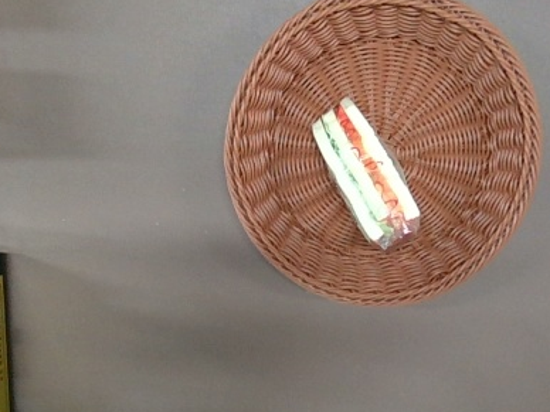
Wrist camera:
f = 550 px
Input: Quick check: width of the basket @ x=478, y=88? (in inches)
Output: 11.6 inches
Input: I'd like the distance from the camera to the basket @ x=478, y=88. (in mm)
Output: 528 millimeters
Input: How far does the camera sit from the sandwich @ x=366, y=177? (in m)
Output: 0.482 meters
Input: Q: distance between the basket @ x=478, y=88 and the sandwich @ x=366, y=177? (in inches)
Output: 6.1 inches
